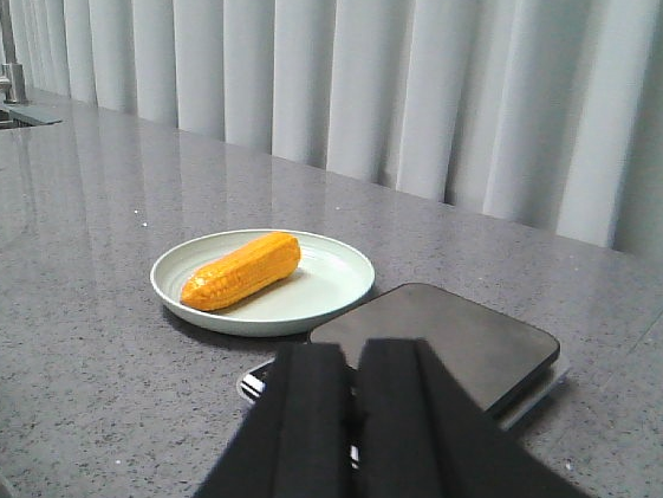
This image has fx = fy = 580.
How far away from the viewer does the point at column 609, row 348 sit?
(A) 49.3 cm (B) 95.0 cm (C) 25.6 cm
A
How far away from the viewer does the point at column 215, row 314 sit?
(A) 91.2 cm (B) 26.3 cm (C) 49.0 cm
C
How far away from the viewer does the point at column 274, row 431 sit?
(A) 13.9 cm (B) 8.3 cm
B
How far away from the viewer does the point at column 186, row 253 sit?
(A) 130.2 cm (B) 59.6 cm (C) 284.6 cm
B
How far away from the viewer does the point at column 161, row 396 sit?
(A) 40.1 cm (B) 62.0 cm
A
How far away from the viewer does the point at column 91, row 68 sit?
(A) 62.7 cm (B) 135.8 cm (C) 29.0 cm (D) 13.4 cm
B
